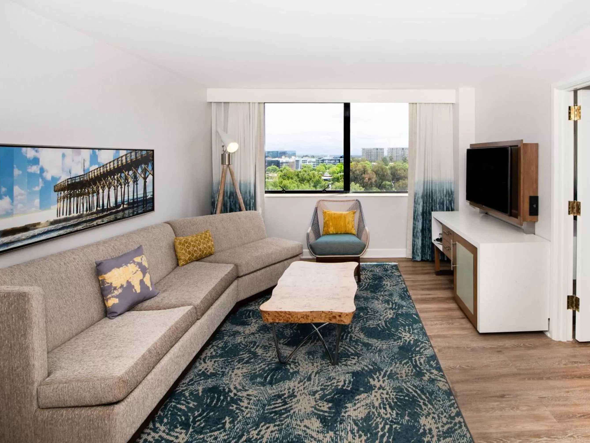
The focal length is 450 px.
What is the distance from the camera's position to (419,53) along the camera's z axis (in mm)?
3924

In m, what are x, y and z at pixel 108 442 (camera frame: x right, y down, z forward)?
(-0.83, 0.99, 2.02)

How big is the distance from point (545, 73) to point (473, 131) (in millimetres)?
2178

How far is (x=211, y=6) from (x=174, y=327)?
6.45ft

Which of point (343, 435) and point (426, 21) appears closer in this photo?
point (343, 435)

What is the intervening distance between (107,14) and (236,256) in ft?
7.84

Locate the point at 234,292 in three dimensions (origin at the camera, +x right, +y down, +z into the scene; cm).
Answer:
(-55, 65, 412)

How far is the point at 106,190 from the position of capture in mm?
3571

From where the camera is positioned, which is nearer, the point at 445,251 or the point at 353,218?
the point at 445,251

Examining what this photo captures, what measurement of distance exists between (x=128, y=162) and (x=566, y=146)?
3507 millimetres

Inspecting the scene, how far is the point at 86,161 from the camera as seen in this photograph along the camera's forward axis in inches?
130

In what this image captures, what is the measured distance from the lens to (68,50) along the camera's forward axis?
3089mm

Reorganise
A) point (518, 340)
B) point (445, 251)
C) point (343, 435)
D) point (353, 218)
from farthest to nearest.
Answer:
point (353, 218) > point (445, 251) > point (518, 340) > point (343, 435)

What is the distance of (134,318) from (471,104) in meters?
4.82

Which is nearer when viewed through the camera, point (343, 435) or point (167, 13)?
point (343, 435)

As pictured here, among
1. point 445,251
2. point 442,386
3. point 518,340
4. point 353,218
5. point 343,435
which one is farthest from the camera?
point 353,218

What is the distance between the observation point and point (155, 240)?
3.94 metres

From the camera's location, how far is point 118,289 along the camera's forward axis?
9.73 feet

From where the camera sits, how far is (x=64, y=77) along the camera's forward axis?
3.04 meters

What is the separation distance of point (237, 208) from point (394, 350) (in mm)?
3482

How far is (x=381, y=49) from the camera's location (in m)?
3.76

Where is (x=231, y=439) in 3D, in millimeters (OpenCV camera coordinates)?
(-318, 1096, 2262)

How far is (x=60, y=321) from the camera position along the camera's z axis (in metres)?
2.50
